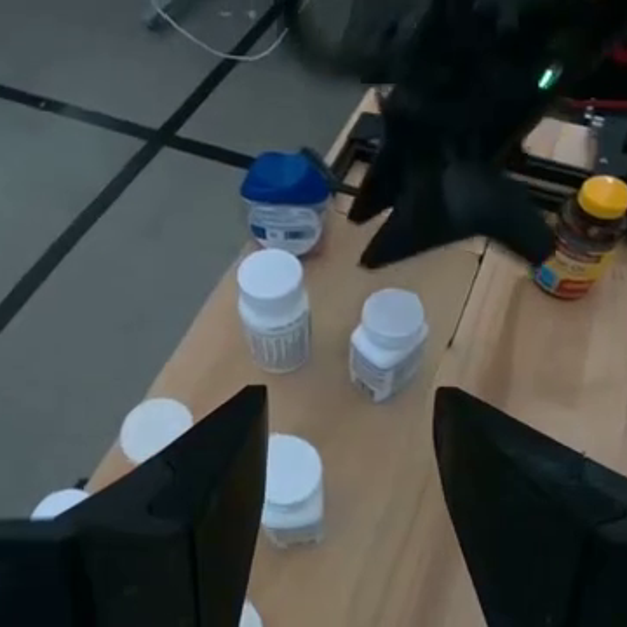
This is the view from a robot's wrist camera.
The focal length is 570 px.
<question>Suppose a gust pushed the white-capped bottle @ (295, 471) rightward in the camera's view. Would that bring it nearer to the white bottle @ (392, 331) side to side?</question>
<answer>Yes.</answer>
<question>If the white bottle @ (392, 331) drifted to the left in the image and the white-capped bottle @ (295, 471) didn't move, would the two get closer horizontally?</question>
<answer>Yes.</answer>
